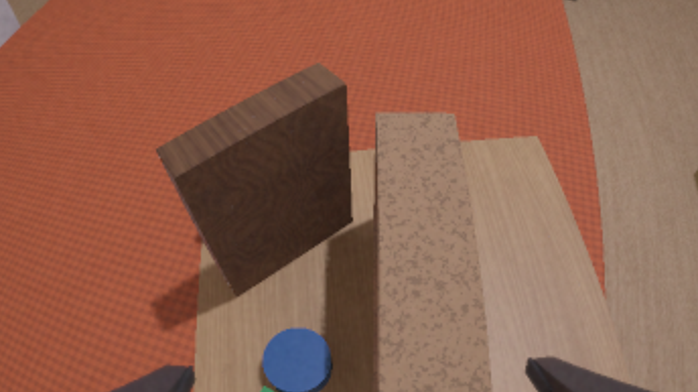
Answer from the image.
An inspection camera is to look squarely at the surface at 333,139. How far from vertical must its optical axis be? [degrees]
approximately 90 deg
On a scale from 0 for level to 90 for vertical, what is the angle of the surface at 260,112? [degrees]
approximately 1 deg
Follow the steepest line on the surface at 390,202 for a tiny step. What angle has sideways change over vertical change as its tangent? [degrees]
approximately 89 deg
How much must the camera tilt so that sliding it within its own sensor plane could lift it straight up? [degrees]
approximately 53 deg
